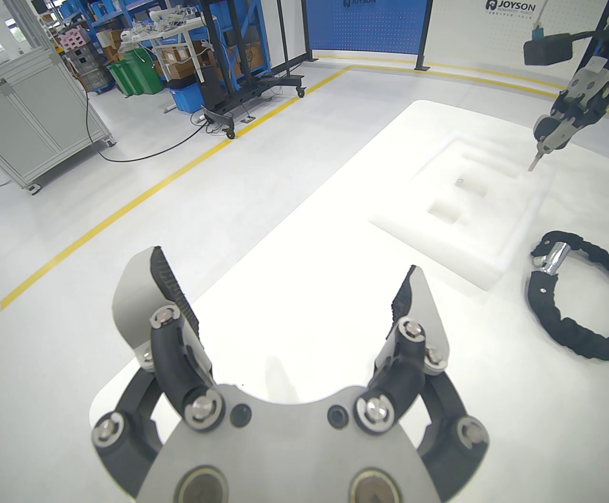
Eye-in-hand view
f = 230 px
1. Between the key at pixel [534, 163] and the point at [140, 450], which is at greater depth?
the key at pixel [534, 163]
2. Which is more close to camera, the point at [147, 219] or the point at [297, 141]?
the point at [147, 219]
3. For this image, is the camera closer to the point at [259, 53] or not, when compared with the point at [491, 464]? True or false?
false
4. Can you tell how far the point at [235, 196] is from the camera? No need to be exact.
1.5 m
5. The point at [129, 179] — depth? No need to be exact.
1.8 m
